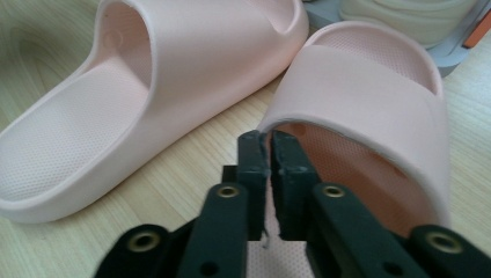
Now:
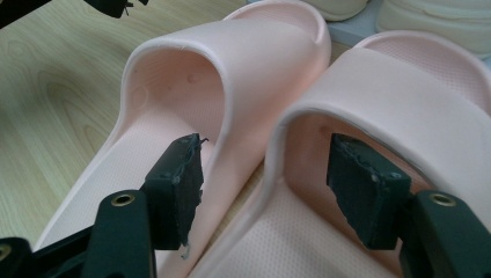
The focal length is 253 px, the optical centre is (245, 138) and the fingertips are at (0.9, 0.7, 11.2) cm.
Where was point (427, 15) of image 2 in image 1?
[376, 4]
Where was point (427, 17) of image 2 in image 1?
[376, 6]
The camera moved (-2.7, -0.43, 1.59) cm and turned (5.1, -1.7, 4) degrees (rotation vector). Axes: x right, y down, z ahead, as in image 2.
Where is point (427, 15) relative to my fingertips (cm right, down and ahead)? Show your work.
Same point in image 1: (376, 4)
Lens distortion: small
With the camera's turn undone = (376, 4) rotated by (-5.1, 1.7, -4) degrees = (371, 21)
Disparity in x = 371 − 427 = -56 px
Pixels from centre = 371 − 245 = 126 px
Depth = (focal length × move right − pixels from centre × move ahead) ÷ disparity = (253 × (-2.7) − 126 × 1.59) ÷ (-56) = (-683.1 − 200.34) ÷ (-56) = -883.44 ÷ (-56) = 15.8 cm
Right of the camera ≈ 11.6 cm
Down from the camera ≈ -7.8 cm
From the fingertips = (right, down, depth) − fingertips = (11.6, -7.8, 15.8) − (0.9, 0.7, 11.2) = (10.7, -8.5, 4.6) cm
Would the fingertips close on that exact spot? no
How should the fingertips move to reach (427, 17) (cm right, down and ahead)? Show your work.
Same point in image 1: (376, 6)
Lens distortion: small
With the camera's turn undone = (376, 6) rotated by (-5.1, 1.7, -4) degrees = (371, 23)
Disparity in x = 371 − 427 = -56 px
Pixels from centre = 371 − 245 = 126 px
Depth = (focal length × move right − pixels from centre × move ahead) ÷ disparity = (253 × (-2.7) − 126 × 1.59) ÷ (-56) = (-683.1 − 200.34) ÷ (-56) = -883.44 ÷ (-56) = 15.8 cm
Right of the camera ≈ 11.6 cm
Down from the camera ≈ -7.6 cm
From the fingertips = (right, down, depth) − fingertips = (11.6, -7.6, 15.8) − (0.9, 0.7, 11.2) = (10.7, -8.3, 4.6) cm
Would the fingertips close on that exact spot? no
